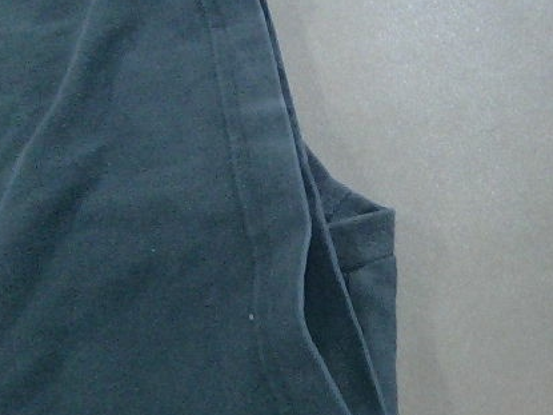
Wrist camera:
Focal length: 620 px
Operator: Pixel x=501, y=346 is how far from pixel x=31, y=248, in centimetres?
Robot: Somewhere around 15.9 centimetres.
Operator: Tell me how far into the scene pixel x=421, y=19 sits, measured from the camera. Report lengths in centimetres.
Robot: 24.1 centimetres, roughly.
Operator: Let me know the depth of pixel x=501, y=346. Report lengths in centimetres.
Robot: Pixel x=501, y=346 sits about 18.4 centimetres away.
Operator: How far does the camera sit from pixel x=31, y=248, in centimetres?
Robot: Estimated at 22.0 centimetres.
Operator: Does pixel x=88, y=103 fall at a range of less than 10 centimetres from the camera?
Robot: No.
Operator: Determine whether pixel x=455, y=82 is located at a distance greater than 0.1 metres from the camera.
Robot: Yes.
